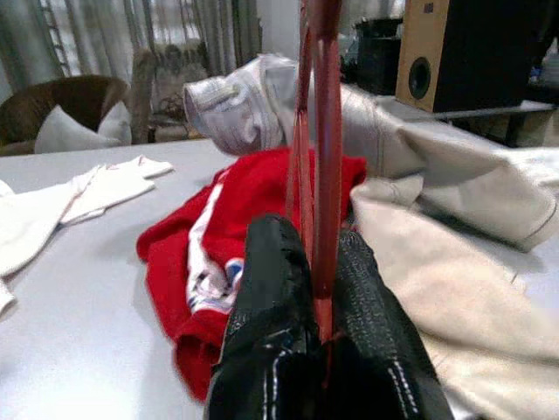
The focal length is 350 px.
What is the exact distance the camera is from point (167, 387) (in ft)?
0.820

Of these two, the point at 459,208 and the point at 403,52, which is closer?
the point at 459,208

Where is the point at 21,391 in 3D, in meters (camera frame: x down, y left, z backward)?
(0.131, 0.181, -0.254)

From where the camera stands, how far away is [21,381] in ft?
0.858

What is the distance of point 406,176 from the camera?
1.273 ft

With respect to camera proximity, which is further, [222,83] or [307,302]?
[222,83]

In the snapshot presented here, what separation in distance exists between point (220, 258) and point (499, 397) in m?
0.214

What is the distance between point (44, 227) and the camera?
0.440 meters

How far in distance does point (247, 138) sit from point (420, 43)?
743mm

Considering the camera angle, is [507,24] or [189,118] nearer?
[189,118]

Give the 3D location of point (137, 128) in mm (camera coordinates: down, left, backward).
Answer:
(-305, 547, -1394)

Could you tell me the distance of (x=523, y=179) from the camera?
1.131 feet

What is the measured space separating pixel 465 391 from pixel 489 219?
201mm

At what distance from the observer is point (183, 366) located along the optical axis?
23.1cm

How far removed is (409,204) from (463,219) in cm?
6.8

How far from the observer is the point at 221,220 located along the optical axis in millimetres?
353

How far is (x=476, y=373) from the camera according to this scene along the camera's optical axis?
0.766 feet

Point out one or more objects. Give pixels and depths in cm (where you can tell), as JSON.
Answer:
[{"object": "red hanger", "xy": [326, 131]}, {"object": "grey garment", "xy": [261, 101], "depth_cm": 42.5}, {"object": "wooden speaker", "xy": [436, 58], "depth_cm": 88.0}]
